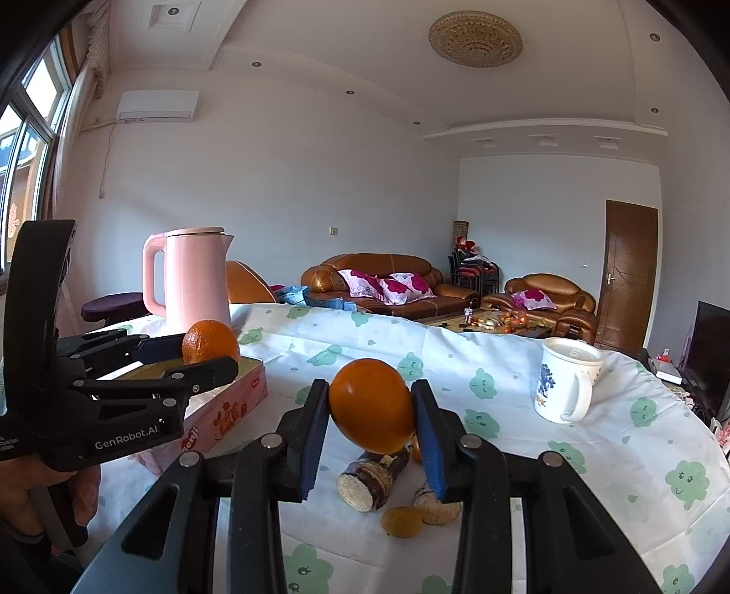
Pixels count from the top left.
- If you measured straight from the point at (449, 291) to the point at (547, 107) with a ruler, what would you get? [centimeters] No need to be exact. Write numbers in words.
- two hundred eighty-one centimetres
- What depth would a depth sensor at the camera report for the point at (480, 217)? [centimeters] No need to be exact. Write numbers in words.
- four hundred twenty-three centimetres
- Depth of the point at (541, 179) from the viewer? [centimeters] No need to be exact. Write numbers in words.
- three hundred thirty-four centimetres
- Please identify which of the point at (481, 209) and the point at (449, 291) is nearest the camera.
- the point at (449, 291)
- Which of these two is further from the camera: the point at (417, 216), the point at (142, 190)?
- the point at (417, 216)
- What distance separates the point at (547, 107) from the camera? [centimeters] No need to be exact. Write numbers in words.
- two hundred thirteen centimetres
